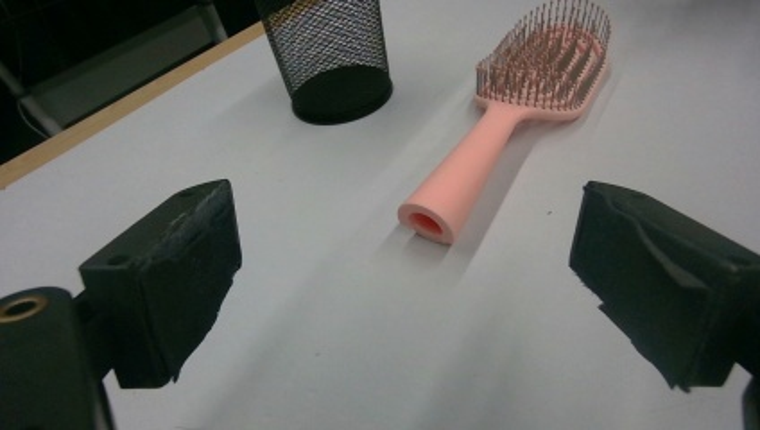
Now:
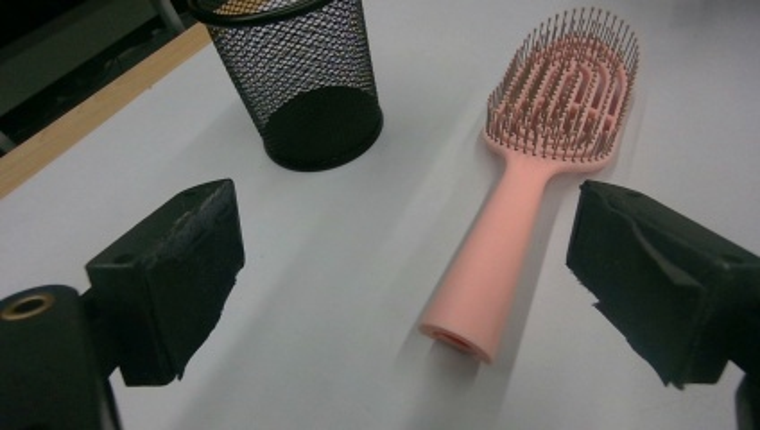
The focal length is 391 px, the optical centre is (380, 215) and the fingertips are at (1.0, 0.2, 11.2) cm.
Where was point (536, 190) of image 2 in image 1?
[507, 126]
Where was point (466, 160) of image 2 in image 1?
[459, 116]
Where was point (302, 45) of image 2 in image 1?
[331, 30]
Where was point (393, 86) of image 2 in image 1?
[405, 67]
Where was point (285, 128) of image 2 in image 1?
[311, 92]
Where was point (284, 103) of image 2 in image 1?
[312, 75]
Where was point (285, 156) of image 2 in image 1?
[308, 113]
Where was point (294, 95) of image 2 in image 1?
[321, 70]
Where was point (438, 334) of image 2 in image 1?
[414, 220]
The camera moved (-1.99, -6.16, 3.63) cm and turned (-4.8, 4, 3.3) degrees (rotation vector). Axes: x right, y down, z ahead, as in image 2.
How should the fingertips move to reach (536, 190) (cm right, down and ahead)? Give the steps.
Same point in image 1: (507, 126)
Lens distortion: small
Without the rotation = (507, 126) rotated by (4.8, -4, -3.3) degrees = (474, 86)
Parallax in y = 86 − 190 = -104 px
Pixels from centre = 86 − 215 = -129 px
Depth = (focal length × move down − pixels from centre × move ahead) ÷ parallax = (391 × (-6.16) − (-129) × 3.63) ÷ (-104) = (-2408.56 − (-468.27)) ÷ (-104) = -1940.29 ÷ (-104) = 18.7 cm
Right of the camera = (x − centre x) × depth ÷ focal length = (536 − 380) × 18.7 ÷ 391 = 7.5 cm
Down from the camera = (y − centre y) × depth ÷ focal length = (190 − 215) × 18.7 ÷ 391 = -1.2 cm
From the fingertips = (right, down, depth) − fingertips = (7.5, -1.2, 18.7) − (1.0, 0.2, 11.2) = (6.5, -1.4, 7.5) cm
Between the fingers? no
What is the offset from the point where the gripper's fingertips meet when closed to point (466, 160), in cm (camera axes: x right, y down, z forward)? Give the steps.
Same point in image 1: (459, 116)
Lens distortion: small
Without the rotation = (459, 116) rotated by (4.8, -4, -3.3) degrees = (426, 78)
Parallax in y = 78 − 160 = -82 px
Pixels from centre = 78 − 215 = -137 px
Depth = (focal length × move down − pixels from centre × move ahead) ÷ parallax = (391 × (-6.16) − (-137) × 3.63) ÷ (-82) = (-2408.56 − (-497.31)) ÷ (-82) = -1911.25 ÷ (-82) = 23.3 cm
Right of the camera = (x − centre x) × depth ÷ focal length = (466 − 380) × 23.3 ÷ 391 = 5.1 cm
Down from the camera = (y − centre y) × depth ÷ focal length = (160 − 215) × 23.3 ÷ 391 = -3.3 cm
From the fingertips = (right, down, depth) − fingertips = (5.1, -3.3, 23.3) − (1.0, 0.2, 11.2) = (4.1, -3.5, 12.1) cm
Between the fingers? no
